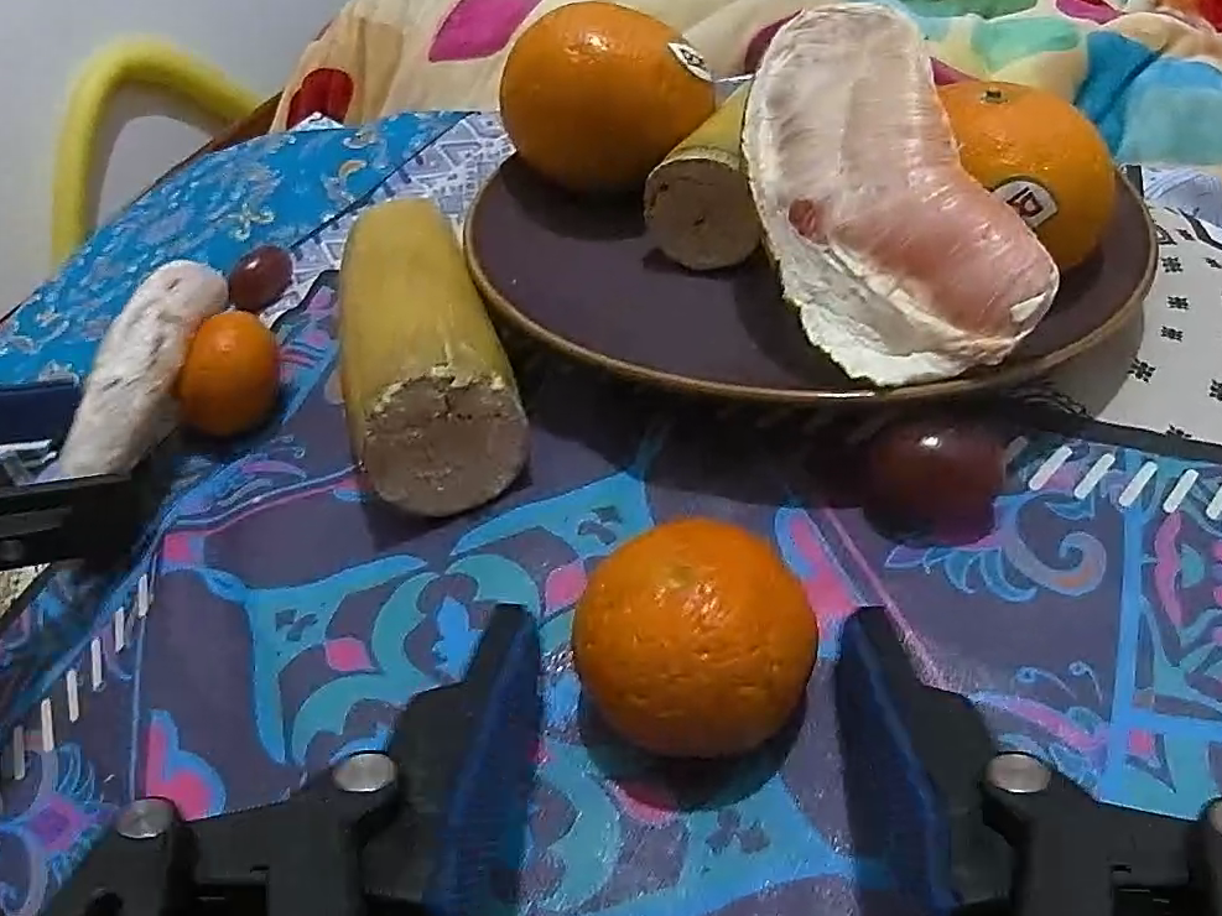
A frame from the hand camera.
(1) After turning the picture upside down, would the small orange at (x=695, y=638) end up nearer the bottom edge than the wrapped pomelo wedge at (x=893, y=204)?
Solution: no
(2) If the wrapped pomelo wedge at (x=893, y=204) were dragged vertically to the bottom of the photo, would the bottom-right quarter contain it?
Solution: yes
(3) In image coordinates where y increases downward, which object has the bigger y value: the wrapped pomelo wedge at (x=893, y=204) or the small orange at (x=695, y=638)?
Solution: the small orange
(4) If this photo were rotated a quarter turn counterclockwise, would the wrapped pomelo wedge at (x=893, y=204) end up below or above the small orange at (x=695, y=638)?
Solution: above
